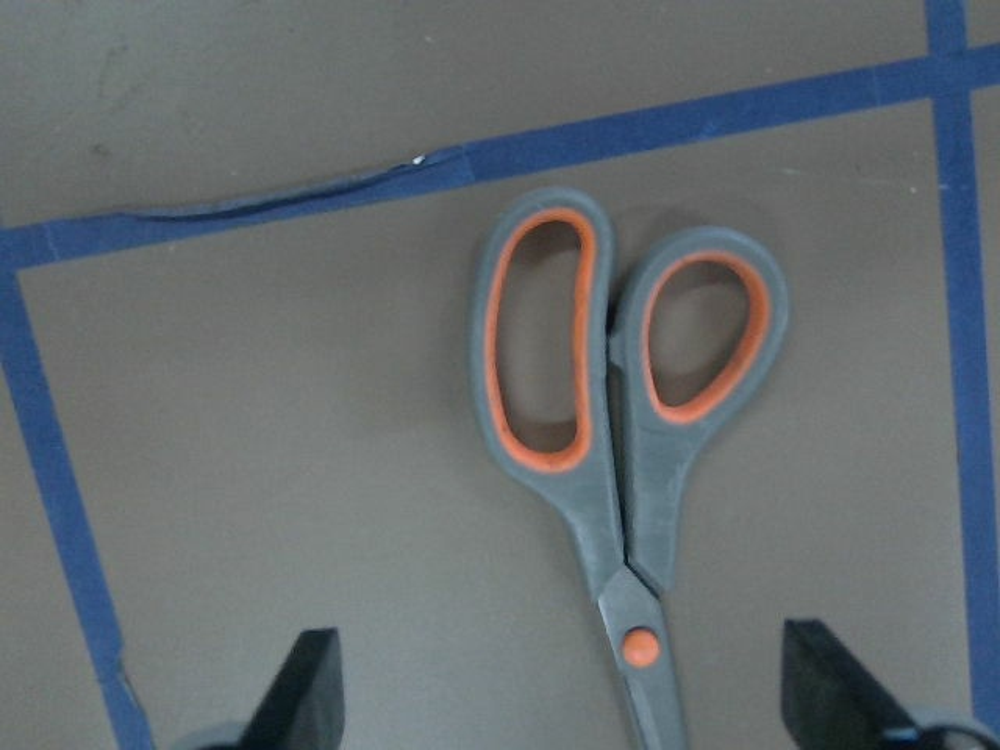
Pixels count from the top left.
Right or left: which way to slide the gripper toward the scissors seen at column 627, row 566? Right
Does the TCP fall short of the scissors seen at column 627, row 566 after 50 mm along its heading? No
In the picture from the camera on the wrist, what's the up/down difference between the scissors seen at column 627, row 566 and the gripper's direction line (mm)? Up by 3 mm
